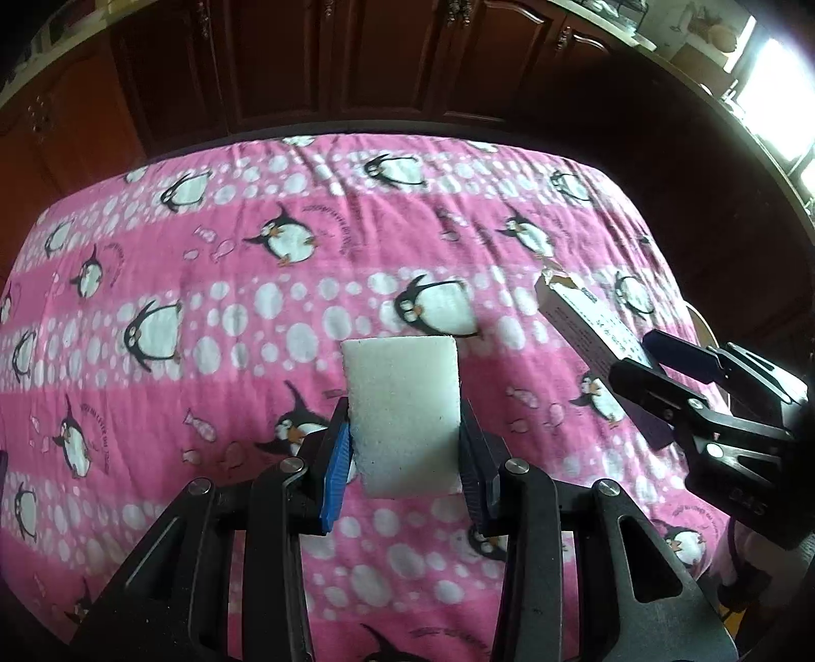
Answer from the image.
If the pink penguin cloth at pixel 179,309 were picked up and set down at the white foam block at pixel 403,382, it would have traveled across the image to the right.
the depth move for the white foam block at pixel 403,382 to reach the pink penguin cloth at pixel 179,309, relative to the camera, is farther
